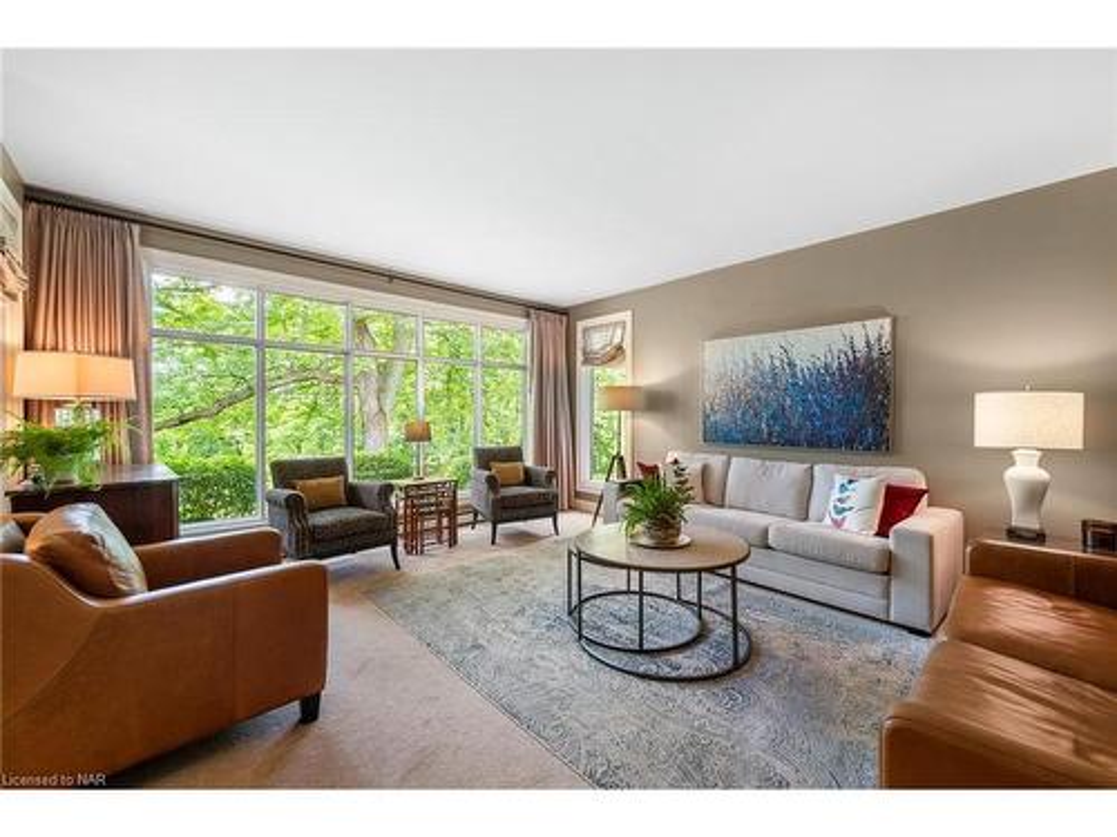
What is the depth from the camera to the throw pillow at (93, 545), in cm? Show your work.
Opposite edges: (40, 517), (146, 592)
Physical span across the line of sight ≈ 39.4 cm
Span in pixels = √((146 − 40)² + (592 − 517)²) = 130 px
Focal length ≈ 490 px
Distance = focal length × physical span / span in pixels = 490 × 39.4 / 130 = 148.5 cm
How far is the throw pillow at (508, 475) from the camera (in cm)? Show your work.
Opposite edges: (491, 473), (525, 474)
Physical span across the line of sight ≈ 32.6 cm
Span in pixels = √((525 − 491)² + (474 − 473)²) = 34 px
Distance = focal length × physical span / span in pixels = 490 × 32.6 / 34 = 469.8 cm
